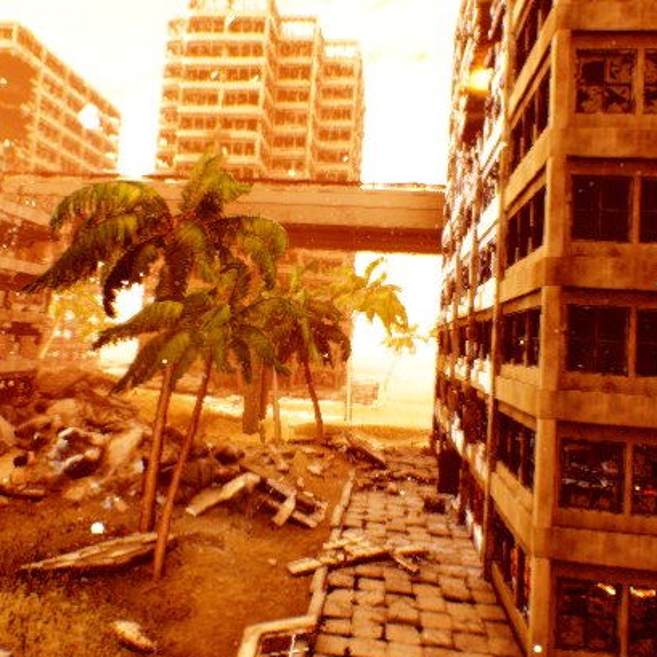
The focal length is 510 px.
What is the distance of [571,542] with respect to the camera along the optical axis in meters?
11.4

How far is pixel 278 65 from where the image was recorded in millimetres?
64750

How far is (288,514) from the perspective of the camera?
19385 mm

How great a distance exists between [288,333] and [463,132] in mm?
17787

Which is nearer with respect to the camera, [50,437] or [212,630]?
[212,630]

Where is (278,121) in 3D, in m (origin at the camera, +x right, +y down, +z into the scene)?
(-6.72, -28.17, 68.49)

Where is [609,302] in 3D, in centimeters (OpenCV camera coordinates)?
(635, -60, 1156)

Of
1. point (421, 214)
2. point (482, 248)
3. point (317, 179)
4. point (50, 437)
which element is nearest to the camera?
point (482, 248)

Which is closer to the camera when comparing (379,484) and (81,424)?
(379,484)

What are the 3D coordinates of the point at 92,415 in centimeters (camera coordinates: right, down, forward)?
(-1287, 466, 2831)

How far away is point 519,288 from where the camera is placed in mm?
13869

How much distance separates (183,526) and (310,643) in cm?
785

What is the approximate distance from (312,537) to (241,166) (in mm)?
49631

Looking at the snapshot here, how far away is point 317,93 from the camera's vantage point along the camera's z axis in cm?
6678

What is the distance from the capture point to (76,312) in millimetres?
52290

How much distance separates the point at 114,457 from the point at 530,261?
19.6 m

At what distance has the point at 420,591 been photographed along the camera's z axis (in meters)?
15.3

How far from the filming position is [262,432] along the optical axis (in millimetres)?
42411

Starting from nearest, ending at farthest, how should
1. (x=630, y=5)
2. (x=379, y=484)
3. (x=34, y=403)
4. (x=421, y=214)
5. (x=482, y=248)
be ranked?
(x=630, y=5) < (x=482, y=248) < (x=379, y=484) < (x=34, y=403) < (x=421, y=214)

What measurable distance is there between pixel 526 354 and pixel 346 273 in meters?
35.5

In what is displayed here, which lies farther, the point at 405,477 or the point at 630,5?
the point at 405,477

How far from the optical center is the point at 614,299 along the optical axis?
11551mm

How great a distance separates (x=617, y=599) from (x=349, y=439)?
1948cm
